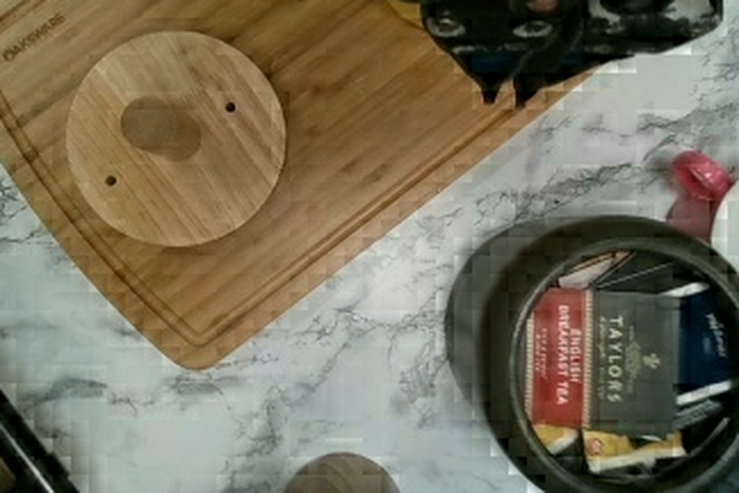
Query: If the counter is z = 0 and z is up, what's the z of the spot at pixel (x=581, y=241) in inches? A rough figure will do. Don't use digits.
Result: Five inches.
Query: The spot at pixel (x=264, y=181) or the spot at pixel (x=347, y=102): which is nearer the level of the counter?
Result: The spot at pixel (x=347, y=102).
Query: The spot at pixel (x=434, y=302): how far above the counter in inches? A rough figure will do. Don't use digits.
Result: Zero inches.
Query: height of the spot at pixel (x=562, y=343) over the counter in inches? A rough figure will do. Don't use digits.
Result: Five inches.
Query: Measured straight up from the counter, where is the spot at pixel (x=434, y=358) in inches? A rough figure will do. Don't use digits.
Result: Zero inches.
